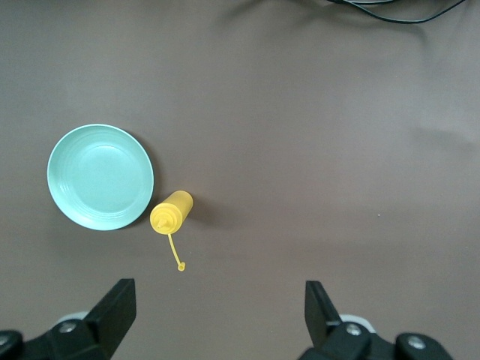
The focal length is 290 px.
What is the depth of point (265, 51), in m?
0.53
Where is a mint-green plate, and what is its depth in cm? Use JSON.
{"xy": [99, 170], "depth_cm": 56.0}
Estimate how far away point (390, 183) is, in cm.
56.2
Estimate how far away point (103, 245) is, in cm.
58.4
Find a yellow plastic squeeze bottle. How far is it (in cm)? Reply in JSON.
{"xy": [169, 214], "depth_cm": 42.3}
